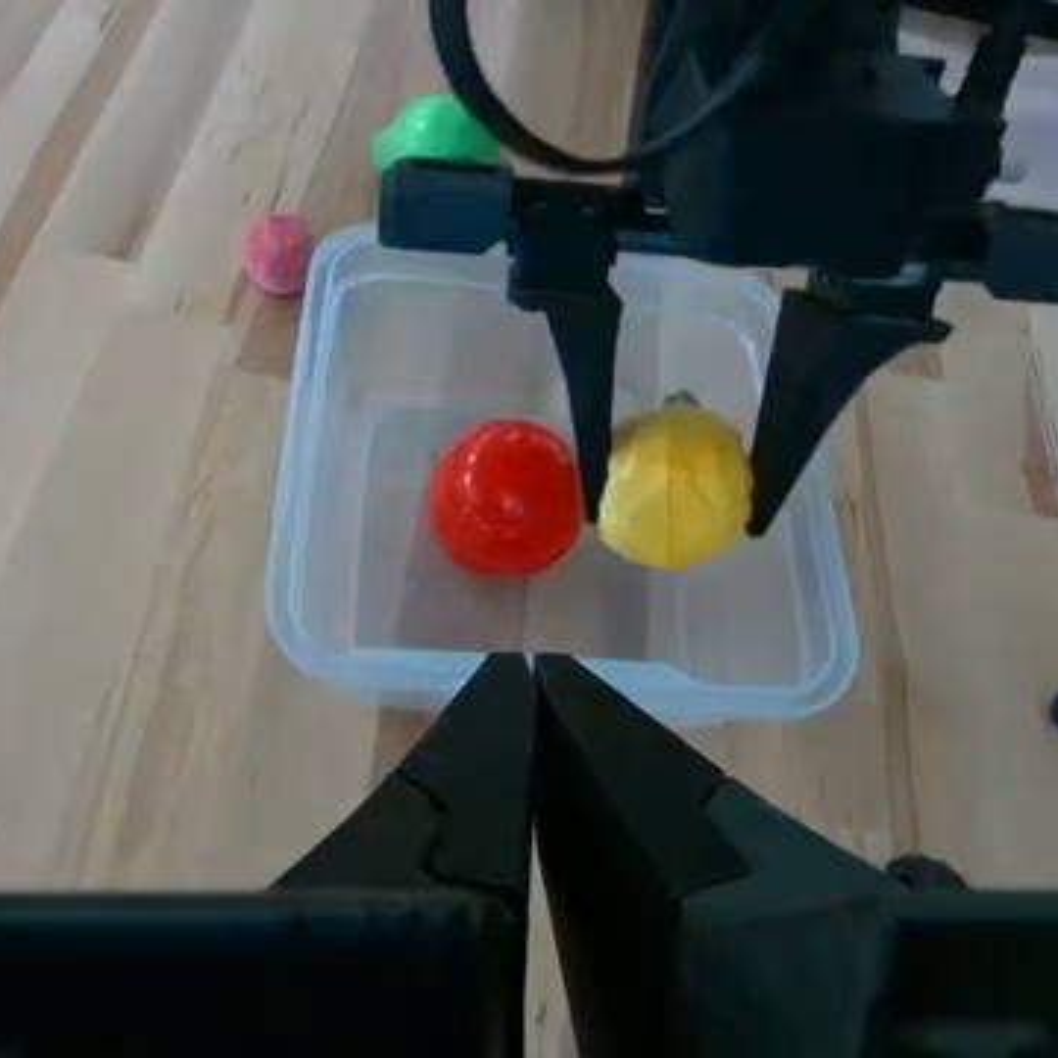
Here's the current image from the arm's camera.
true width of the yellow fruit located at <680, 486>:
0.042 m
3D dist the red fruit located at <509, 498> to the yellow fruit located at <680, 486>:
0.071 m
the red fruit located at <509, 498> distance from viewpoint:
0.333 m
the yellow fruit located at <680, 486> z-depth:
0.281 m
